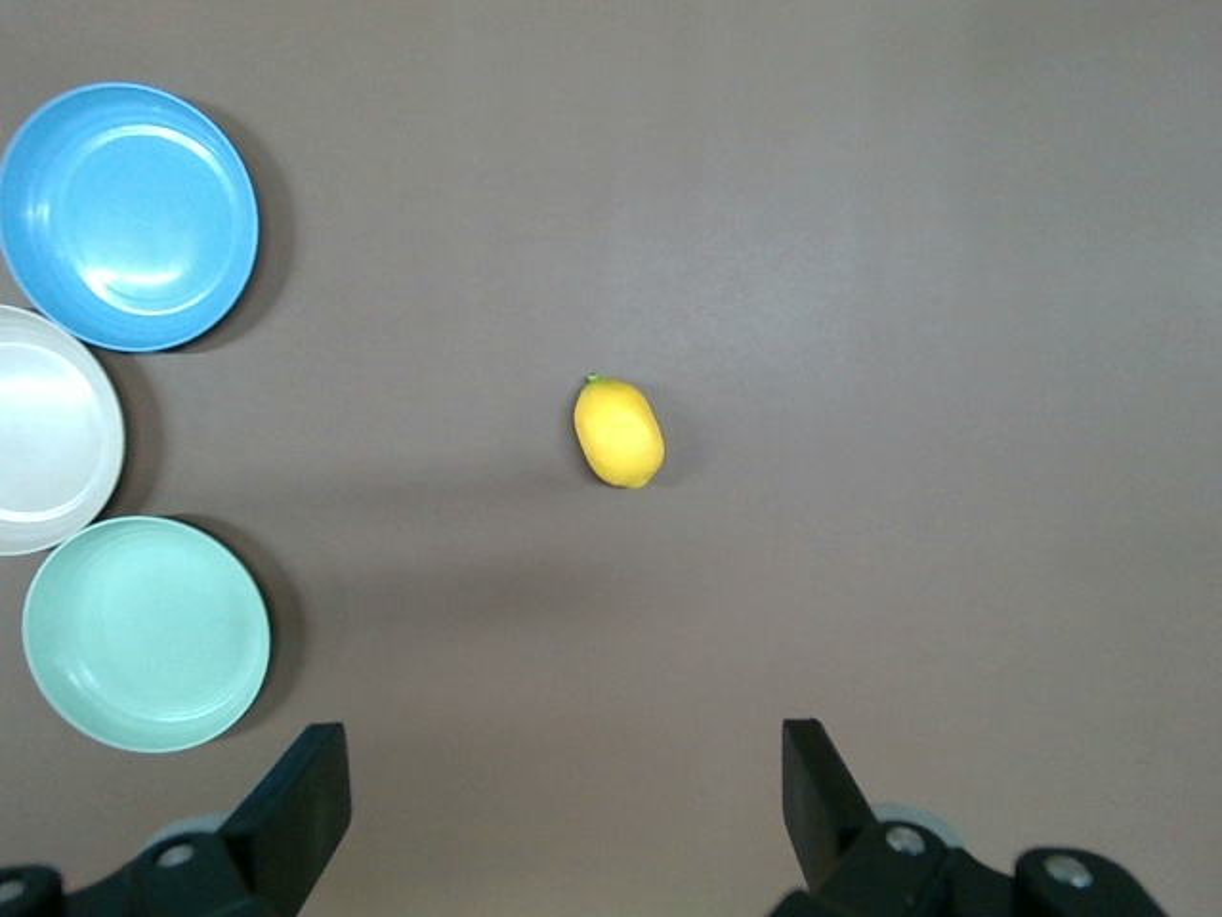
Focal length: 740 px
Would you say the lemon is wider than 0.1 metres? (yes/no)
No.
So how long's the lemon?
around 0.090 metres
